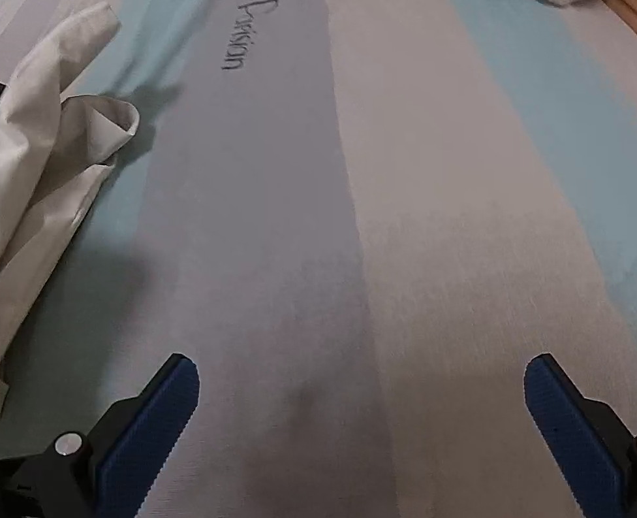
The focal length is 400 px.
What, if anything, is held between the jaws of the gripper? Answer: The gripper is not holding anything between its jaws.
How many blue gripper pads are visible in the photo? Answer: Two blue gripper pads are visible.
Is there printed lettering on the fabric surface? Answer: Yes, there is dark lettering printed on the fabric.
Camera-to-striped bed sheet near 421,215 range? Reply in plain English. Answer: I'd say 23.4 centimeters.
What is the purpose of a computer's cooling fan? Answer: A cooling fan moves air through the computer to carry heat away from its components.
